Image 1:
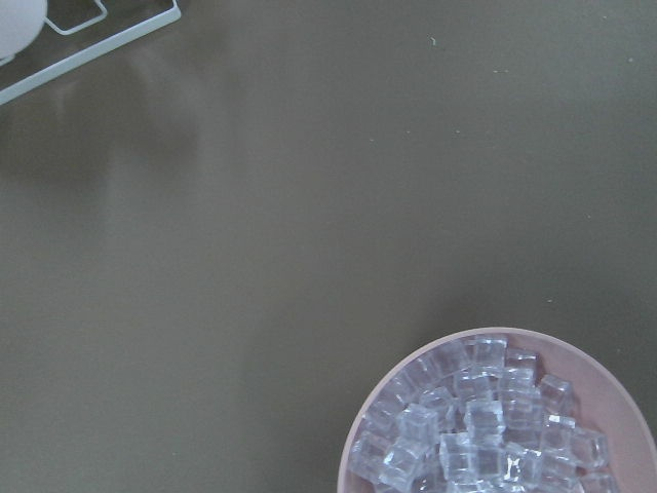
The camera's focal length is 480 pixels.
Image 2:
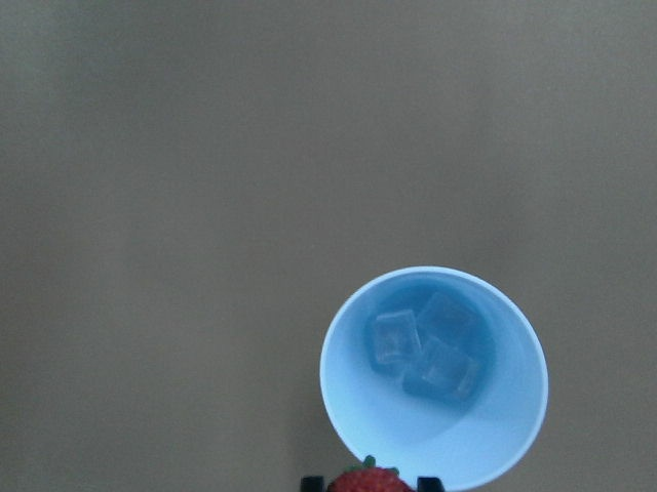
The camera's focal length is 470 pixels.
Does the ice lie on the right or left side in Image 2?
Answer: right
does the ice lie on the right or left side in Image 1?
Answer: right
